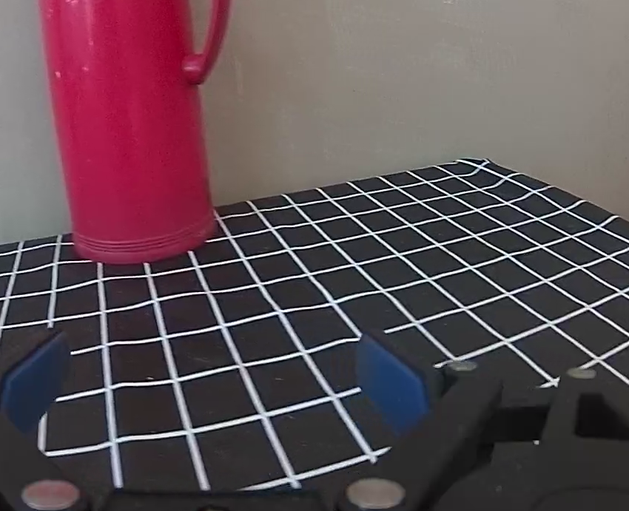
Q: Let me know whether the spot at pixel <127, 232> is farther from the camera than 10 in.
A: yep
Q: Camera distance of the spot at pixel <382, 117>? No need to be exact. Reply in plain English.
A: Estimated at 25 in.
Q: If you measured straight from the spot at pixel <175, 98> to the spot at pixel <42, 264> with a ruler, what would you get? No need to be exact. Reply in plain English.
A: Approximately 7 in.
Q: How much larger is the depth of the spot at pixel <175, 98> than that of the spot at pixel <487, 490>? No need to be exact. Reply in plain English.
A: Roughly 14 in.
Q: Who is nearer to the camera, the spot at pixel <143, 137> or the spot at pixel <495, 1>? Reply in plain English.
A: the spot at pixel <143, 137>
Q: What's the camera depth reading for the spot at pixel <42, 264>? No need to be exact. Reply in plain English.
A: Looks like 17 in.
